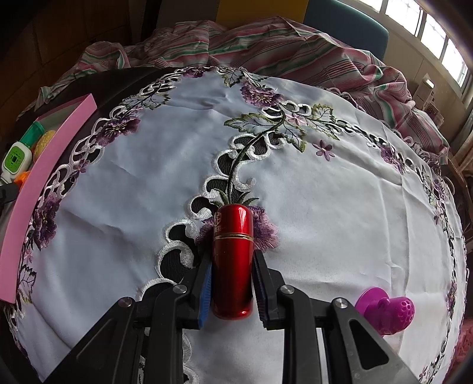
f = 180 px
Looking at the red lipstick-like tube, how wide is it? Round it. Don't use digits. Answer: Two centimetres.
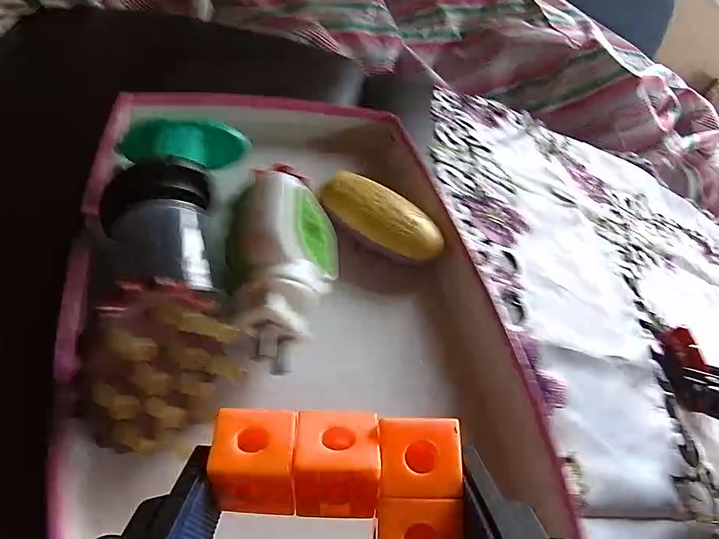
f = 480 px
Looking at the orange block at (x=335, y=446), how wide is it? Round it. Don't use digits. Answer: Two centimetres.
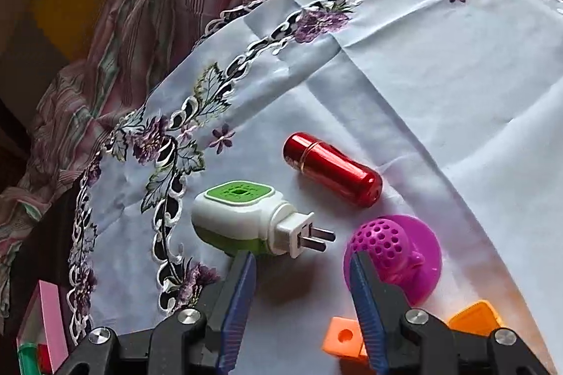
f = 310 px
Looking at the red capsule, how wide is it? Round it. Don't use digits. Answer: Two centimetres.
